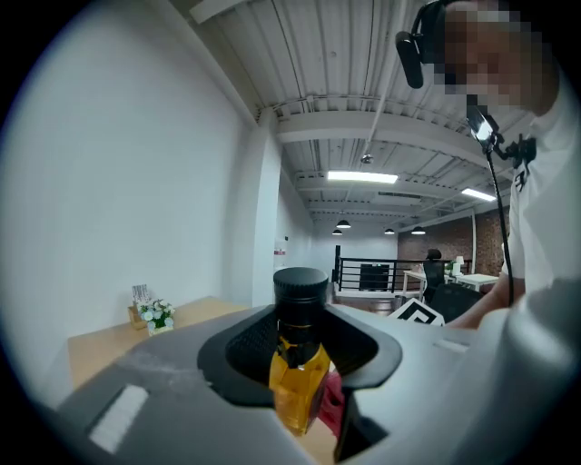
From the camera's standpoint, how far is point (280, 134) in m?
1.535

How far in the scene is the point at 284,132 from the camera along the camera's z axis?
1512 millimetres

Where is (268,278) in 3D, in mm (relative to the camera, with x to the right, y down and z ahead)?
(-287, 511, 1511)

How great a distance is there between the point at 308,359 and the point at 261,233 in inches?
52.07

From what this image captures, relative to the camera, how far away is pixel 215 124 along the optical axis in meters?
0.879

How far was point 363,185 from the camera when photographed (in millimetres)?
2912

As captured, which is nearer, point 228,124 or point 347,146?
point 228,124

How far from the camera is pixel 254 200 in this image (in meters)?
1.267

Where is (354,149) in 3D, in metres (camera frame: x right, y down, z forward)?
(1.076, -1.489, 2.074)

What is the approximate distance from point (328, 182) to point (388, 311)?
303.7 centimetres

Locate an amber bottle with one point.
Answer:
(297, 390)

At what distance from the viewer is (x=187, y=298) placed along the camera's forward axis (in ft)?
2.476

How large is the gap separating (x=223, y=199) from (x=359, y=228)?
453.3 cm

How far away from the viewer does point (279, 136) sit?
1569 millimetres

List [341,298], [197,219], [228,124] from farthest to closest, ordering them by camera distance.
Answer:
[341,298] → [228,124] → [197,219]

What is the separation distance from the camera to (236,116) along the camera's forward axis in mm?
1096

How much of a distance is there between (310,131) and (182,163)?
1.453m

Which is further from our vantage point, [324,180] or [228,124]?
[324,180]
